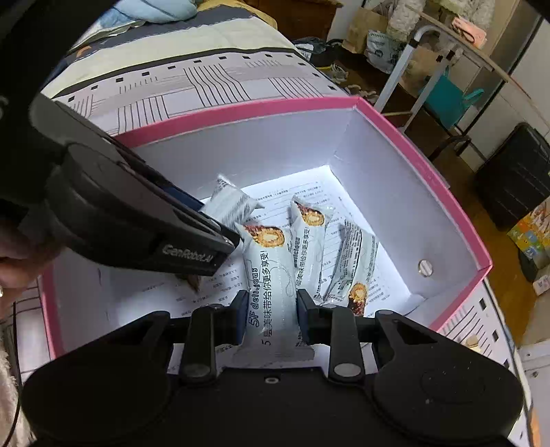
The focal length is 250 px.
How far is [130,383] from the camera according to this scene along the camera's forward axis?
45 mm

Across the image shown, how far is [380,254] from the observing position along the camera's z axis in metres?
0.264

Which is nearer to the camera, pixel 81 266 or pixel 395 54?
pixel 81 266

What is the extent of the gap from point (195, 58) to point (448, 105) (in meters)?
1.128

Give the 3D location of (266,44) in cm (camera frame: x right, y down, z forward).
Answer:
(-1.0, -47.1, 48.9)

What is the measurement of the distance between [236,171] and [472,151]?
1.523 metres

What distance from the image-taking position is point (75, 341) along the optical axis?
0.332 ft

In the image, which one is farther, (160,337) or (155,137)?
(155,137)

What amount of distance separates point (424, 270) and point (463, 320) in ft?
0.366

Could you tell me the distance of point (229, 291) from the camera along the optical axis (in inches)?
8.59

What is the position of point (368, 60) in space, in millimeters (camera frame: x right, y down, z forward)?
(562, -1029, 1129)

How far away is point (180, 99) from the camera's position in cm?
32.7

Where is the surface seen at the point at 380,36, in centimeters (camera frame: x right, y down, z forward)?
(59.3, -109.7, 97.1)

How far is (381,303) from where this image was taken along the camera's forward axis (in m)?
0.238

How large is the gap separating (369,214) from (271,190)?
0.372ft

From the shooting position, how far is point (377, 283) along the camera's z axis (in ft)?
0.811

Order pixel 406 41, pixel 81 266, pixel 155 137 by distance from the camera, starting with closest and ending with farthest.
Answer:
pixel 81 266 < pixel 155 137 < pixel 406 41

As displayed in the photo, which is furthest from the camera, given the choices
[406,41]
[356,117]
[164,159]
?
[406,41]

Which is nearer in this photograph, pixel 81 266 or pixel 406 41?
pixel 81 266

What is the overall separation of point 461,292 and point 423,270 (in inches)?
2.95

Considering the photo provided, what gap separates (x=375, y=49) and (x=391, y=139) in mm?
1346

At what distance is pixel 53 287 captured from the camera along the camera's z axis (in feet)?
0.321

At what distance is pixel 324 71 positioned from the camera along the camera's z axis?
2.892ft
